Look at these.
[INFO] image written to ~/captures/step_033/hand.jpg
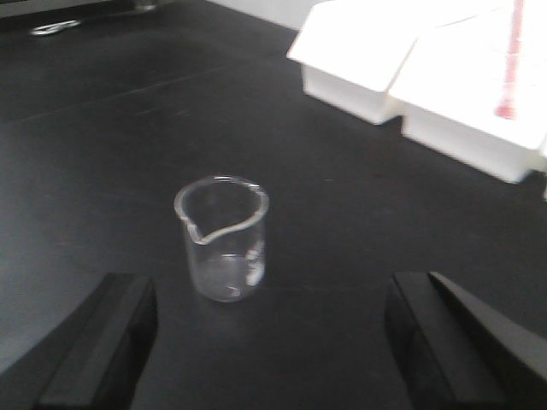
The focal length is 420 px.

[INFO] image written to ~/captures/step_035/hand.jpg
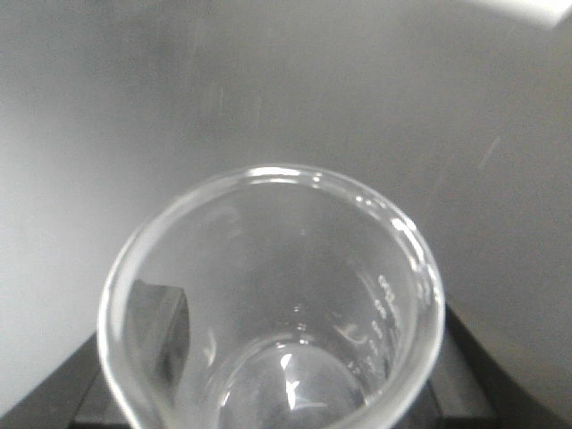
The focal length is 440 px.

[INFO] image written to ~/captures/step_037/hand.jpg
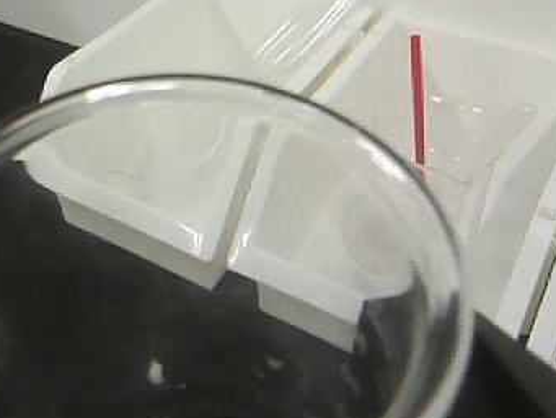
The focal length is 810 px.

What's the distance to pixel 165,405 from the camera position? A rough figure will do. 0.13 m.
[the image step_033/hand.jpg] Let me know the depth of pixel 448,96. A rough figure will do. 0.50 m.
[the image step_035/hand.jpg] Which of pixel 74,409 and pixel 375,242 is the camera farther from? Pixel 375,242.
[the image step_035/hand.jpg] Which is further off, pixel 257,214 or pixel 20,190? Pixel 20,190.
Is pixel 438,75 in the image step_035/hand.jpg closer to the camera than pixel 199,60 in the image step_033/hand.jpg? Yes.
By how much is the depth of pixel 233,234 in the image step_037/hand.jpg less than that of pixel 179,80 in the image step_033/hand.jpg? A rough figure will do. 0.11 m.
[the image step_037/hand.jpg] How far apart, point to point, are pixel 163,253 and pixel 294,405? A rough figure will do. 0.41 m.
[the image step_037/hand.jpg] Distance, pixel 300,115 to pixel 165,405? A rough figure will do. 0.05 m.
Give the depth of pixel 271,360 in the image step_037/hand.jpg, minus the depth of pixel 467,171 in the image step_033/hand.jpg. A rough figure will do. -0.32 m.
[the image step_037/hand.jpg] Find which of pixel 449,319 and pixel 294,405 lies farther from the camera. Pixel 294,405.
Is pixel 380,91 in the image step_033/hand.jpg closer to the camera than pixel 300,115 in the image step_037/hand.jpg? No.
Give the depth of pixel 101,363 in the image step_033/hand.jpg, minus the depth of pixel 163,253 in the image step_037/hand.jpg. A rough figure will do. -0.45 m.
